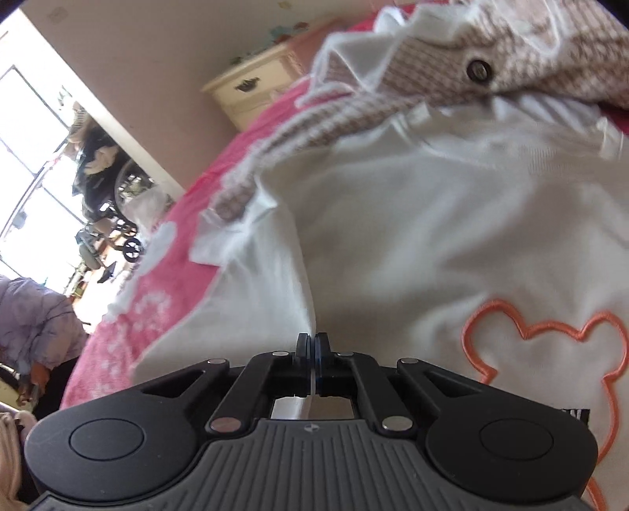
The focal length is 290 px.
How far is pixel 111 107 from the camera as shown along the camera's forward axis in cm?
90.0

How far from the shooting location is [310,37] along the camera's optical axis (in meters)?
0.78

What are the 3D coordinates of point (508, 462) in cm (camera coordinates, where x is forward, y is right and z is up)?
(4.0, 3.9, -3.9)

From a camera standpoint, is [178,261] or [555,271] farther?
[178,261]

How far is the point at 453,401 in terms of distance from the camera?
0.06 metres

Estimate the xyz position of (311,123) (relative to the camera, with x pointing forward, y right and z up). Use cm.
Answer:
(27.0, -0.1, 14.7)

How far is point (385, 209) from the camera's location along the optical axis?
0.611 feet

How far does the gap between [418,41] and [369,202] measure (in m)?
0.21

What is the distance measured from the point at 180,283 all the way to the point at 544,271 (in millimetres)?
328

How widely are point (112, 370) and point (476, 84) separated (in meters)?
0.50

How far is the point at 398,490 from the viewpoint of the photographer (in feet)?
0.13

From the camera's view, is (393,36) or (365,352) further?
(393,36)

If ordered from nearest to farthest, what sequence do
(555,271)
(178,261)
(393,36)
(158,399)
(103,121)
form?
(158,399)
(555,271)
(393,36)
(178,261)
(103,121)

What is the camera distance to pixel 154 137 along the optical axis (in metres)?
1.09

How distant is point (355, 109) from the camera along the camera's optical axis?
243mm

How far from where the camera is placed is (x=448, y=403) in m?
0.06

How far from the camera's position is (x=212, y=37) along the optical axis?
106.5 centimetres

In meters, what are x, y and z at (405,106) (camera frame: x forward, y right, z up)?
(0.228, 0.083, 0.148)

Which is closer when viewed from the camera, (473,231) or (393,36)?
(473,231)

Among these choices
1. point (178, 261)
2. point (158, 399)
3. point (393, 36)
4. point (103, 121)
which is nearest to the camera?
point (158, 399)

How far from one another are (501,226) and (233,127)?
1.45m

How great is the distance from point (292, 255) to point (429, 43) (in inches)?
10.62

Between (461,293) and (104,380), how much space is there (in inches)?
14.99
